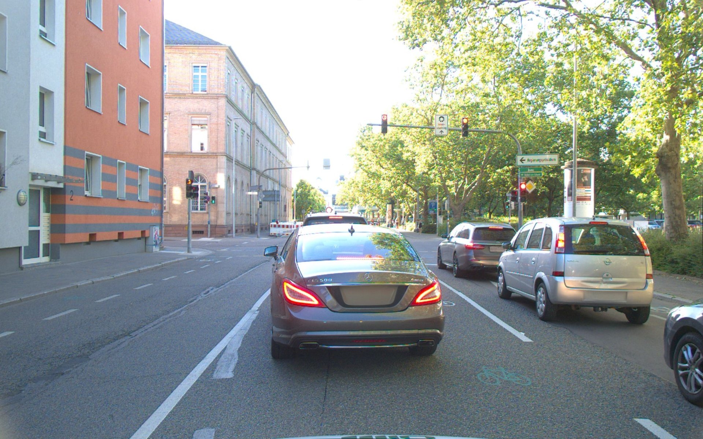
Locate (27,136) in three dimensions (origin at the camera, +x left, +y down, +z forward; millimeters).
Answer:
(8716, -2011, 15623)

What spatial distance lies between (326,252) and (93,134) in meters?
15.9

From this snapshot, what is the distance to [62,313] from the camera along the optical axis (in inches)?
386

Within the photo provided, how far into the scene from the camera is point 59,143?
57.4 ft

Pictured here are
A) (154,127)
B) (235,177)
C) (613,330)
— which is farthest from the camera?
(235,177)

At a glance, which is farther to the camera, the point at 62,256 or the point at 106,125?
the point at 106,125

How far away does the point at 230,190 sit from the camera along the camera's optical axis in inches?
1837

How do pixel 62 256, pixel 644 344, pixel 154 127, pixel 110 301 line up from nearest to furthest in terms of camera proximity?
pixel 644 344
pixel 110 301
pixel 62 256
pixel 154 127

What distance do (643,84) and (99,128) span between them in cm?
1793

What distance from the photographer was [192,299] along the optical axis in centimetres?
1149

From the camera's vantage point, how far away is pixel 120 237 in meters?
22.6

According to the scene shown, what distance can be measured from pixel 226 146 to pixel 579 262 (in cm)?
3823

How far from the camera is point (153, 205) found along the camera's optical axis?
85.3ft

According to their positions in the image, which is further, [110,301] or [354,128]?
[354,128]

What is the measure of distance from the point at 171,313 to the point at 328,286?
4.99 m

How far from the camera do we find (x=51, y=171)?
17.0 meters

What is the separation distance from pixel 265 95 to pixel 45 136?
44.1 m

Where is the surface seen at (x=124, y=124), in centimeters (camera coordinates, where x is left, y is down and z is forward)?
(884, -330, 2249)

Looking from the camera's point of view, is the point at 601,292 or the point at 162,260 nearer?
the point at 601,292

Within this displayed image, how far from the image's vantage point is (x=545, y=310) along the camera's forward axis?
9350mm

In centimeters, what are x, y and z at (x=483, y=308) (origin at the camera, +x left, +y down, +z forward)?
(-222, 155, 1036)

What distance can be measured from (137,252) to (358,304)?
20.9 meters

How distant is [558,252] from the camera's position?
9.15 m
